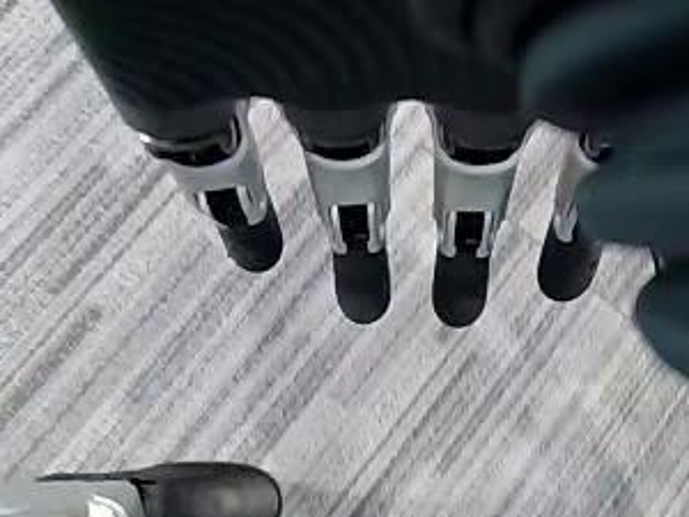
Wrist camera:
Q1. Which is nearer to the camera, would you say: the point at (x=639, y=120) or the point at (x=134, y=311)?
A: the point at (x=134, y=311)
B: the point at (x=639, y=120)
A1. B: the point at (x=639, y=120)

Q2. Quick one: depth of the point at (x=240, y=290)?
A: 539 millimeters
B: 251 millimeters
A2. A: 539 millimeters

Q3. i need the depth for the point at (x=403, y=355)
A: 157 millimeters
B: 289 millimeters
C: 85 millimeters
D: 534 millimeters
A3. D: 534 millimeters

